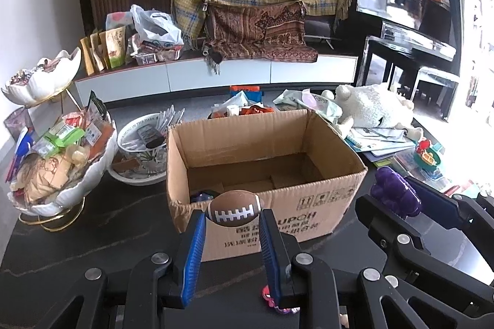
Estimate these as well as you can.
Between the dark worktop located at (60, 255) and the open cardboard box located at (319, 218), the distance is 17.7 inches.
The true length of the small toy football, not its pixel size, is 1.1 inches.
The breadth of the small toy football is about 0.8 inches.
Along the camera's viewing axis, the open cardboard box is 11.1 inches out.
